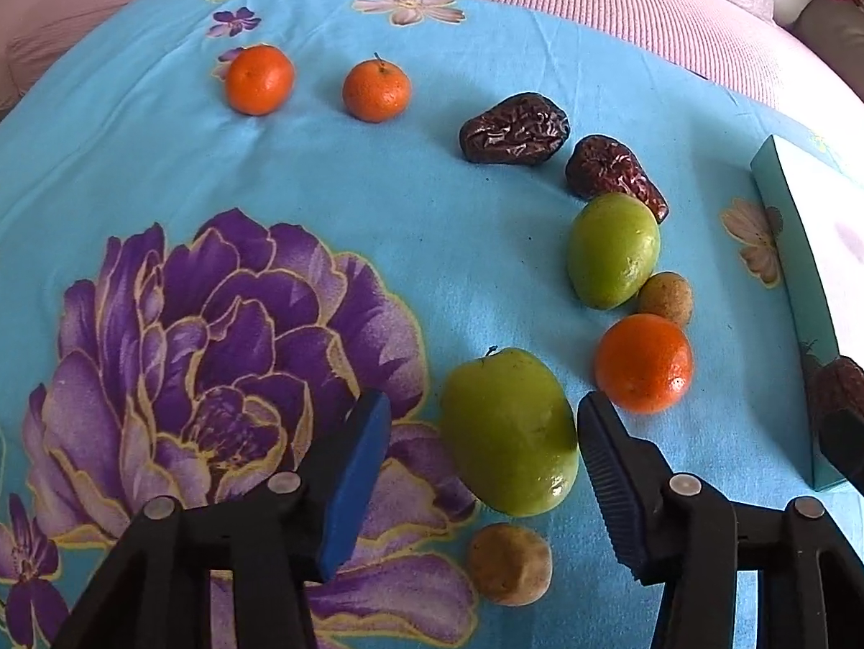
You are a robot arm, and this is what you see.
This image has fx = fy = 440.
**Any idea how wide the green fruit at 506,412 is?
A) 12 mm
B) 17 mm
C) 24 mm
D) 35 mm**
D

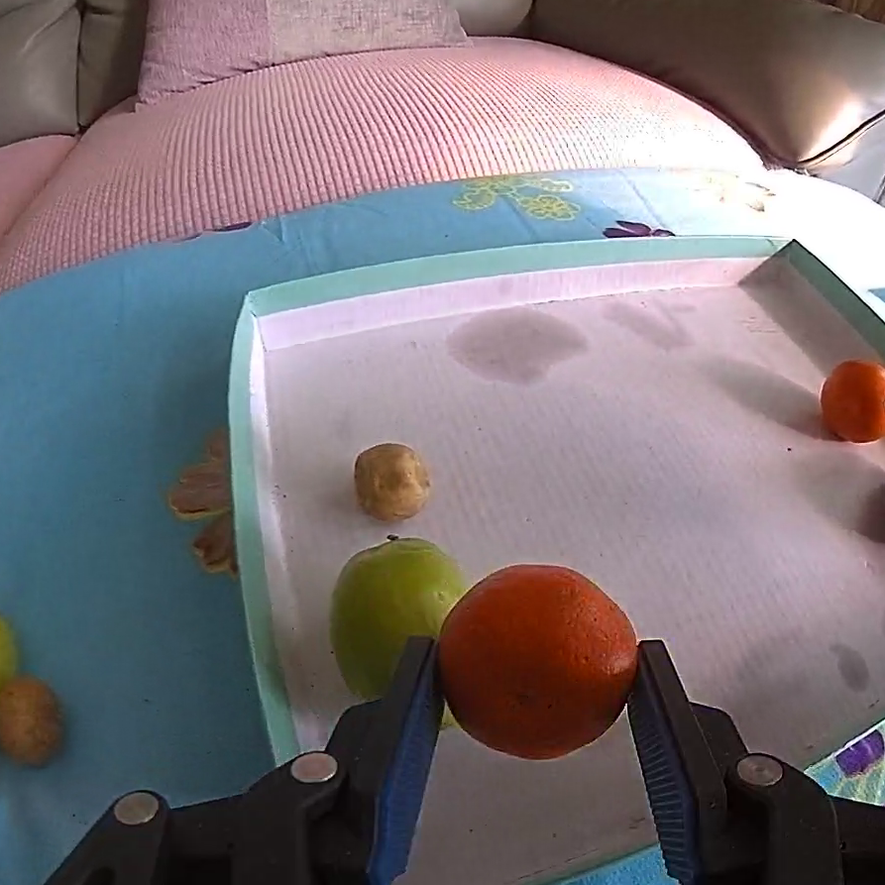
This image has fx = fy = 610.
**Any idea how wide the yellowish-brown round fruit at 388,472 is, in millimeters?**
24 mm

